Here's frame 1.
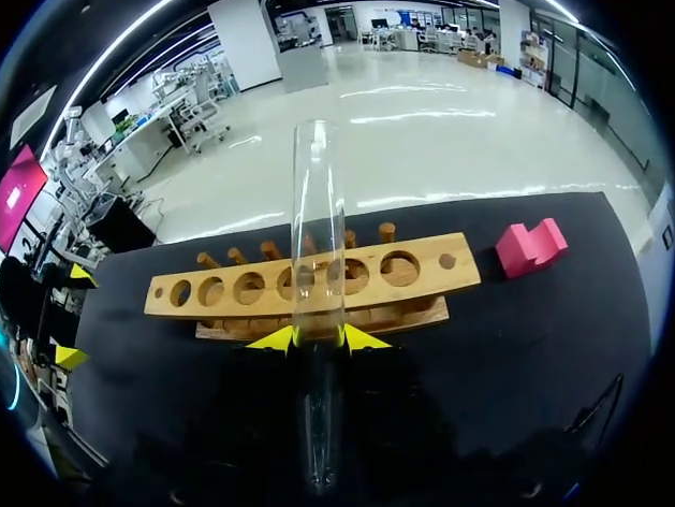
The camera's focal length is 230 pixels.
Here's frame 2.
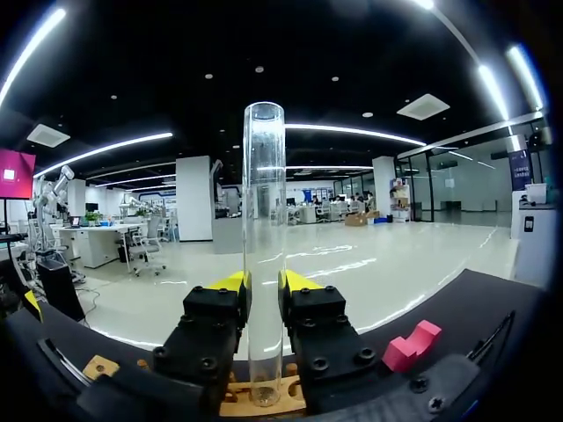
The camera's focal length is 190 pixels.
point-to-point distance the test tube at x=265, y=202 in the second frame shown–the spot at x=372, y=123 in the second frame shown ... 4.78m.
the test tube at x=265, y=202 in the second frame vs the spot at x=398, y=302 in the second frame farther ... The spot at x=398, y=302 in the second frame.
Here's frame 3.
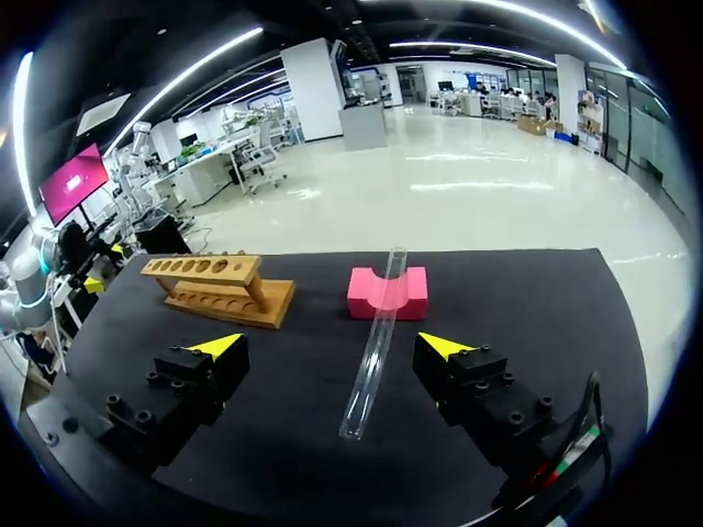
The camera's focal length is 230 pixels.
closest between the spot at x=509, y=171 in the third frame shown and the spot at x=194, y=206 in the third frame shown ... The spot at x=509, y=171 in the third frame shown.
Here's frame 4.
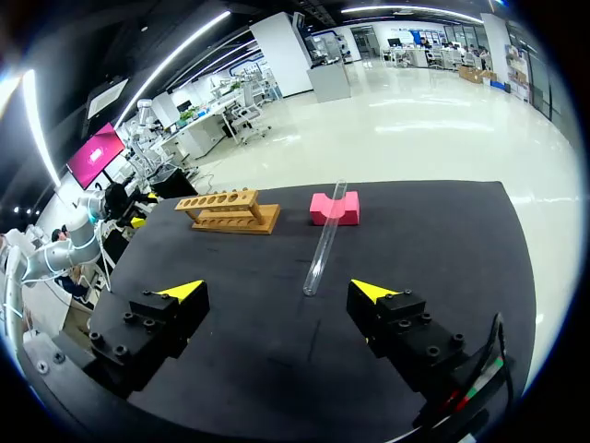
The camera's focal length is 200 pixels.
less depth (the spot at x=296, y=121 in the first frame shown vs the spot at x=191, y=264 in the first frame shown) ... The spot at x=191, y=264 in the first frame shown.
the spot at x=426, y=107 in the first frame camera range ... 2.02m.
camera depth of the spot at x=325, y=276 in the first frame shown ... 0.11m.
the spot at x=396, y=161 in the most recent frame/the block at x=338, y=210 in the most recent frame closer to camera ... The block at x=338, y=210 in the most recent frame.
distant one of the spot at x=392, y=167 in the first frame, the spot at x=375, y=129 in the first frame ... The spot at x=375, y=129 in the first frame.
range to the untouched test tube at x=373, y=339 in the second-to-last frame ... 0.21m.
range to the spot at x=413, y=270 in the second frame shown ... 1.87m.
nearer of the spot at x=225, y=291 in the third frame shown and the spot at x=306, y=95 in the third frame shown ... The spot at x=225, y=291 in the third frame shown.
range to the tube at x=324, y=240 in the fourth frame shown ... 0.30m.
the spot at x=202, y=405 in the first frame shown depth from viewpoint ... 0.16m.
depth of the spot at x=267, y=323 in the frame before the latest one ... 0.25m.
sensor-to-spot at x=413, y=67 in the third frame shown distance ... 4.45m.
